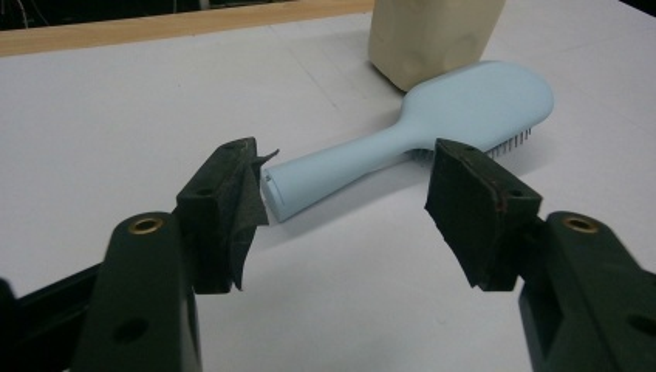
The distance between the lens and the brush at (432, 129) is 21.6cm.
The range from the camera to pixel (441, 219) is 10.4cm.
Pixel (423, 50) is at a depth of 25.8cm.
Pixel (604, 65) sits 37.0cm from the camera.
